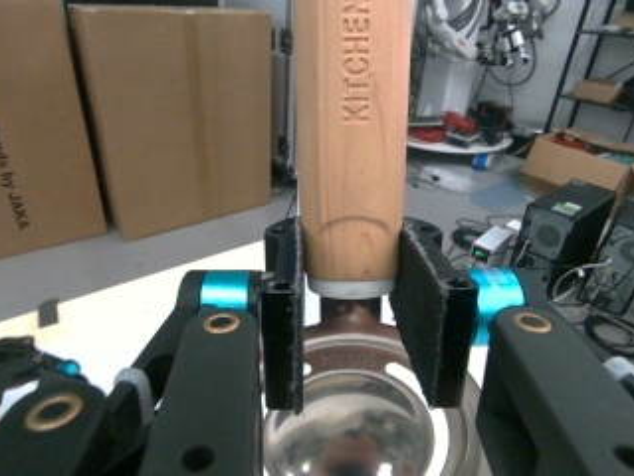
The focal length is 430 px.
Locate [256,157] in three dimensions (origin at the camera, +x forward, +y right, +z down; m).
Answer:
(2.084, -0.294, -0.389)

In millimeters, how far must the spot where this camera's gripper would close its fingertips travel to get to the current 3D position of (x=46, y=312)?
538

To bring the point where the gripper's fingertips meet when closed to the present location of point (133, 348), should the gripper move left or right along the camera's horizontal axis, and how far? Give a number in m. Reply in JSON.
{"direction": "left", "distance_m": 0.209}

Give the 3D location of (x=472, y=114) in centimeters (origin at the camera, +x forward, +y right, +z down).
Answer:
(301.8, 107.9, -86.1)

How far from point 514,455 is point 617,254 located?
170.9 cm

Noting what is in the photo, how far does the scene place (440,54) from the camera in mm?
2738

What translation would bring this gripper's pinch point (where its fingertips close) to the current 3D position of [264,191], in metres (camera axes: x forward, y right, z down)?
(2.090, -0.276, -0.244)

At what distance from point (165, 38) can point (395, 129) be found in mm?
1780

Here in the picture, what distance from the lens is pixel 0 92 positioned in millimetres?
1424

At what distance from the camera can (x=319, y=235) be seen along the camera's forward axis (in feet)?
0.328

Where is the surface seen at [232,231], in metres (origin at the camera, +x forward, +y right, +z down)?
(1.993, -0.392, -0.032)

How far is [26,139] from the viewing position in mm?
1531

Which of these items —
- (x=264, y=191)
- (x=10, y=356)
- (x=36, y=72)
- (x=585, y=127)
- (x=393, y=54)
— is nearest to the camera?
(x=393, y=54)

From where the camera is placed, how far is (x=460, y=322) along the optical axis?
7.7cm

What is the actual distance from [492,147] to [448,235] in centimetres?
103.4

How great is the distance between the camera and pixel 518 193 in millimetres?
2479

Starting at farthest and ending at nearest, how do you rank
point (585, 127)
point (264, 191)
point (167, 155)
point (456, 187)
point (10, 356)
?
point (585, 127)
point (456, 187)
point (264, 191)
point (167, 155)
point (10, 356)

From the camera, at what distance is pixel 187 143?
1.827 metres

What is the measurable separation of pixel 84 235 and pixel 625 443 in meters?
2.045

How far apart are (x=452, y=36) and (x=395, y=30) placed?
281.8cm

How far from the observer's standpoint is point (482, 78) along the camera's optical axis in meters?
3.090

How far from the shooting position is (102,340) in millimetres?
481

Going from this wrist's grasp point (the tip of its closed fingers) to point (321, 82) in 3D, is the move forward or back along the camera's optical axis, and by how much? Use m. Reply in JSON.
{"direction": "back", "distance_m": 0.023}

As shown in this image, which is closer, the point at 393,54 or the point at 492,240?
the point at 393,54

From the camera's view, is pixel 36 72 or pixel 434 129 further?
pixel 434 129

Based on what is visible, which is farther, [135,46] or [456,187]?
[456,187]

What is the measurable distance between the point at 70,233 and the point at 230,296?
6.480 ft
